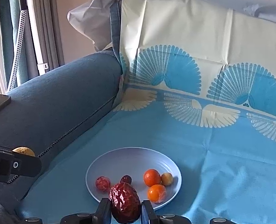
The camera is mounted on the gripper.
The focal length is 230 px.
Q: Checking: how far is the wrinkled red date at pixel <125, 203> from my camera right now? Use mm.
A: ~123 mm.
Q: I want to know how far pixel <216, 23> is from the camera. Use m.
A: ~0.703 m.
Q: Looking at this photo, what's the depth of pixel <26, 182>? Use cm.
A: ~41.4 cm.
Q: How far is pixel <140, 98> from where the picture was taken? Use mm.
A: ~827 mm.
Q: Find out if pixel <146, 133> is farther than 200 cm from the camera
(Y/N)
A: N.
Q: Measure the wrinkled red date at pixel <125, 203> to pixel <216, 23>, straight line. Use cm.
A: ~73.2 cm.
